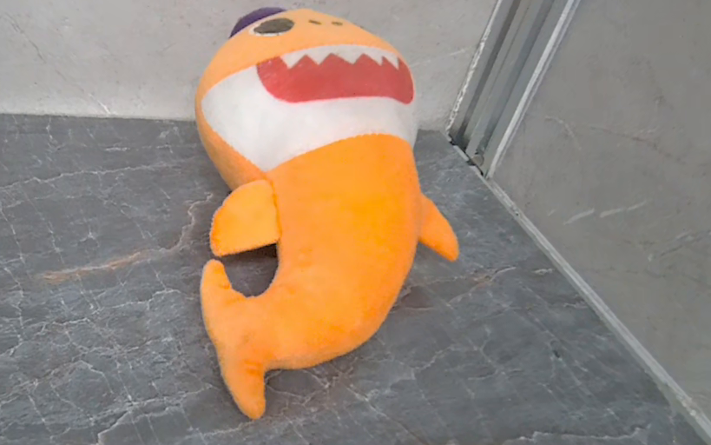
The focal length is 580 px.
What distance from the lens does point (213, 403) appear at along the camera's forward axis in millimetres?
230

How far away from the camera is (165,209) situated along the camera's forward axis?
33.0cm

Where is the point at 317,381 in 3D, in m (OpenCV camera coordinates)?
(-0.018, 0.066, 0.259)

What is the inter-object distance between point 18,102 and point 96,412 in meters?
0.283

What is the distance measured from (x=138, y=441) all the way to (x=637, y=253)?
349mm

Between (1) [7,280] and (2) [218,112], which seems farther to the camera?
(2) [218,112]

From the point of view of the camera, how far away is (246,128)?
0.302m

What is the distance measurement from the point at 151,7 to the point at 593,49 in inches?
12.00

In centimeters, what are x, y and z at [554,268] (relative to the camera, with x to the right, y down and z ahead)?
(10.8, 2.8, 38.7)

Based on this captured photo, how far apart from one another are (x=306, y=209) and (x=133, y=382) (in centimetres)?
10.8

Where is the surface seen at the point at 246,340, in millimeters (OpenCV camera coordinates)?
(-44, 44, 230)

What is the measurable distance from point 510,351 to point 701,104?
199 millimetres

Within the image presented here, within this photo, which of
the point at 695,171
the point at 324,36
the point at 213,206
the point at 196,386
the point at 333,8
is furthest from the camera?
the point at 333,8

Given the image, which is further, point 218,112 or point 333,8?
point 333,8

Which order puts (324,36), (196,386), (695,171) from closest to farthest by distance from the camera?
(196,386)
(324,36)
(695,171)

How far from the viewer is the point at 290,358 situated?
239 millimetres

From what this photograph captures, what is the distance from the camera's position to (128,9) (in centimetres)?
39.5

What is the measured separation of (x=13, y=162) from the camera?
12.74 inches

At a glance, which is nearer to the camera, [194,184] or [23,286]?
[23,286]

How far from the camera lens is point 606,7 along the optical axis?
1.581 ft

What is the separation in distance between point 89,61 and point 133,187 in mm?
120

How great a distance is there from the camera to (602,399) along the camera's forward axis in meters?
0.306

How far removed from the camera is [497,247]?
38.9 cm
